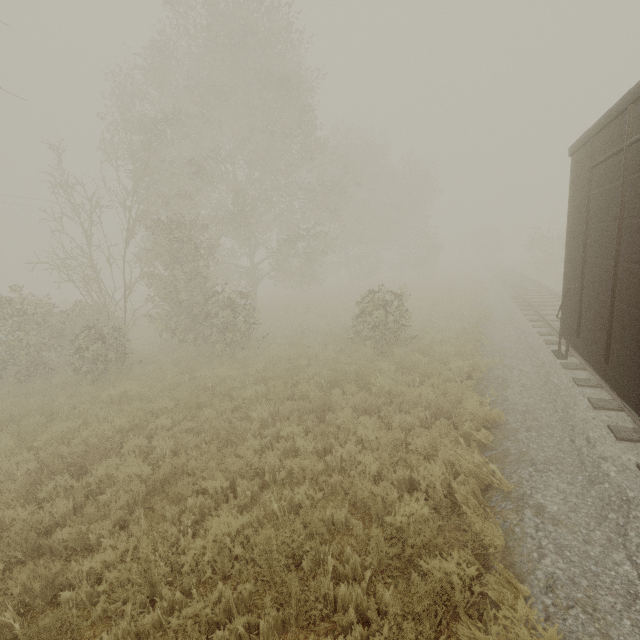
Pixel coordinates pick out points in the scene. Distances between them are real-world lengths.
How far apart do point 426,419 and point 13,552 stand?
7.22 metres

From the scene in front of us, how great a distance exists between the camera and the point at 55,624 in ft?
11.1

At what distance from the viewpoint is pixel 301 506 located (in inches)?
202

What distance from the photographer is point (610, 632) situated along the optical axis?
2736 millimetres

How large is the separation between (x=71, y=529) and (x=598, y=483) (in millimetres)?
7336

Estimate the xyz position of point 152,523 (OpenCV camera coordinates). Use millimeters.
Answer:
(-2613, 3175, 4992)

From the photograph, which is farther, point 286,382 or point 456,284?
point 456,284

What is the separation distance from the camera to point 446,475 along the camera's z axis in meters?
5.05

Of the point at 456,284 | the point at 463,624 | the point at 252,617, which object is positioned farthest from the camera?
the point at 456,284

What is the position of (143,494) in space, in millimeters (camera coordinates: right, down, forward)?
(-2835, 2803, 5141)

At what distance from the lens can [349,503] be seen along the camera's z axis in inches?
201

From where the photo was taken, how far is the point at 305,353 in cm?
1152

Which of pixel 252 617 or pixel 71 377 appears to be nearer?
pixel 252 617

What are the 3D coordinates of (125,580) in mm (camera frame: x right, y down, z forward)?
(-2279, 3053, 3750)

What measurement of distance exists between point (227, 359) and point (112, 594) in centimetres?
928

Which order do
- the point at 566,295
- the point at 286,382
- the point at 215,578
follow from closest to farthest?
1. the point at 215,578
2. the point at 566,295
3. the point at 286,382

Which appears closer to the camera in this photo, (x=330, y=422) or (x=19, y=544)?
(x=19, y=544)

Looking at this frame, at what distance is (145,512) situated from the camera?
5297 millimetres

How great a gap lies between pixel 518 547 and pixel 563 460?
193cm

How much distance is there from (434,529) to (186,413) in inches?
252

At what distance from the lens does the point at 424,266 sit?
32.1 meters

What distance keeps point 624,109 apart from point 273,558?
699 centimetres

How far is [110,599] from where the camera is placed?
3.94 meters
